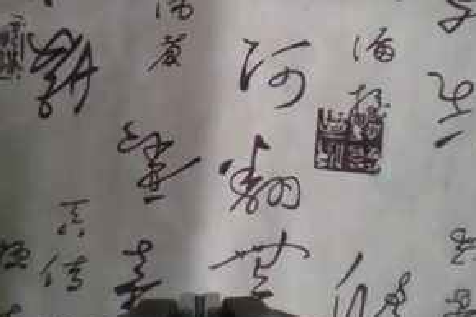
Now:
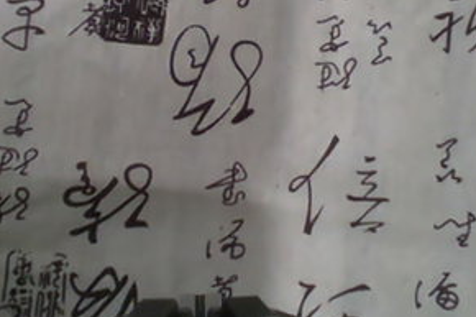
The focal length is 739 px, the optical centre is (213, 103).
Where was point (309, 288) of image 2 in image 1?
[252, 45]
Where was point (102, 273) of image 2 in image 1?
[57, 33]
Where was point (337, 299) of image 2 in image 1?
[278, 54]
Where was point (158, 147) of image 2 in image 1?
out of view
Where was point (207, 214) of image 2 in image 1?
out of view
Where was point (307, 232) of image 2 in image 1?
out of view
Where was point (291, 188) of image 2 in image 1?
out of view
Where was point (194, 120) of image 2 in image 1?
out of view
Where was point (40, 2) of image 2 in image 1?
out of view
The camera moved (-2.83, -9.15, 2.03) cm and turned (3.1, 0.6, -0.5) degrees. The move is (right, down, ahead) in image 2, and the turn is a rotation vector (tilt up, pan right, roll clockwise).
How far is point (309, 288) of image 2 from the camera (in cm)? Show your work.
In image 1: (252, 45)
Lens distortion: small
With the camera's turn undone = (252, 45) rotated by (-3.1, -0.6, 0.5) degrees = (244, 85)
Parallax in y = 85 - 288 = -203 px
Pixels from centre = 85 - 103 = -18 px
Depth = (focal length · move down - pixels from centre · move ahead) / parallax = (739 · (-9.15) - (-18) · 2.03) / (-203) = (-6761.85 - (-36.54)) / (-203) = -6725.31 / (-203) = 33.1 cm
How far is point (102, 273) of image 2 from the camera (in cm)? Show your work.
In image 1: (57, 33)
Lens distortion: small
With the camera's turn undone = (57, 33) rotated by (-3.1, -0.6, 0.5) degrees = (50, 72)
Parallax in y = 72 - 273 = -201 px
Pixels from centre = 72 - 103 = -31 px
Depth = (focal length · move down - pixels from centre · move ahead) / parallax = (739 · (-9.15) - (-31) · 2.03) / (-201) = (-6761.85 - (-62.93)) / (-201) = -6698.92 / (-201) = 33.3 cm
